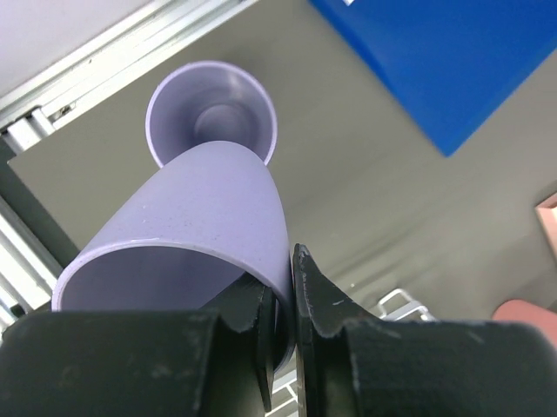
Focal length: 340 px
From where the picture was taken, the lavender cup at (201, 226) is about 10.0 centimeters away.
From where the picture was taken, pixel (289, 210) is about 37.7 centimeters away.
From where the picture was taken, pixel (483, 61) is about 36.8 centimeters away.
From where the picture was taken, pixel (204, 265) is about 16.5 centimeters away.
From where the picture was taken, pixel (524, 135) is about 39.2 centimeters away.
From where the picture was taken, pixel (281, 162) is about 36.5 centimeters away.
